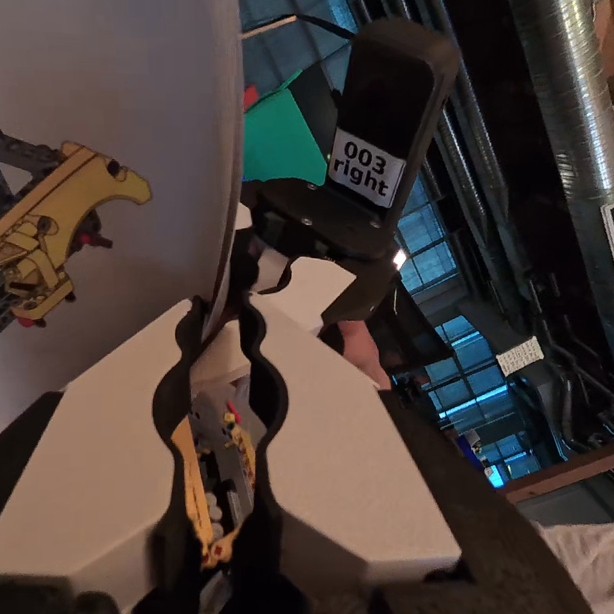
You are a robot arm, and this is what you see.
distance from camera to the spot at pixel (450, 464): 8.3 centimetres.
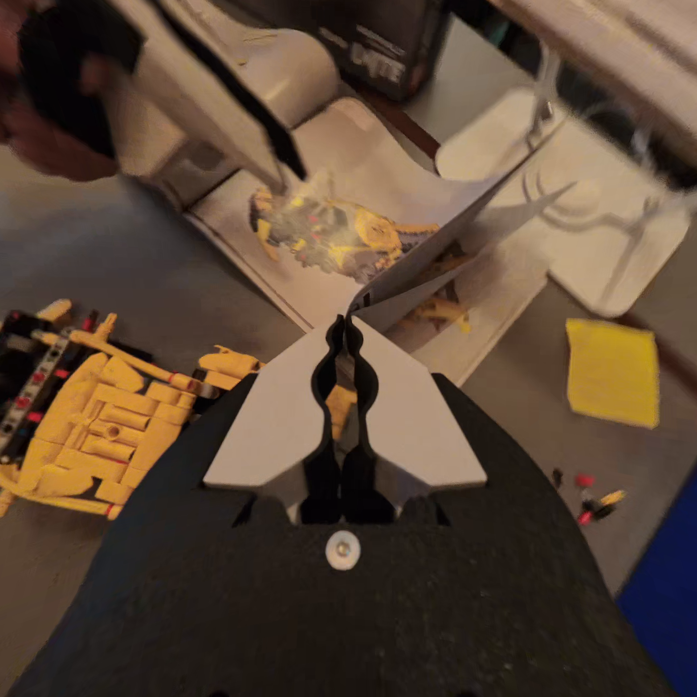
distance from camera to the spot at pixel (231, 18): 31.2 centimetres.
